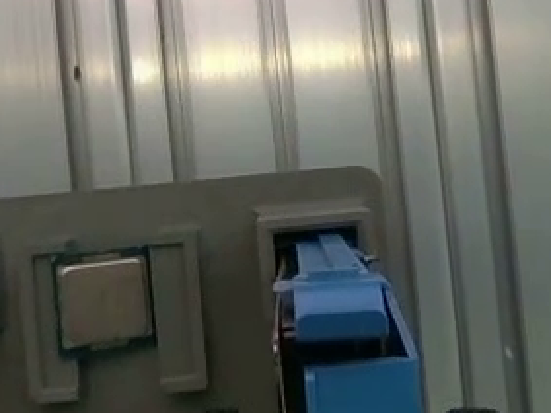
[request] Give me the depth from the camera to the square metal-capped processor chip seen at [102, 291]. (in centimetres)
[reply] I'd say 28.0 centimetres.
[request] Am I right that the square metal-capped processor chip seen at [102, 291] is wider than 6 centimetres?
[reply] no
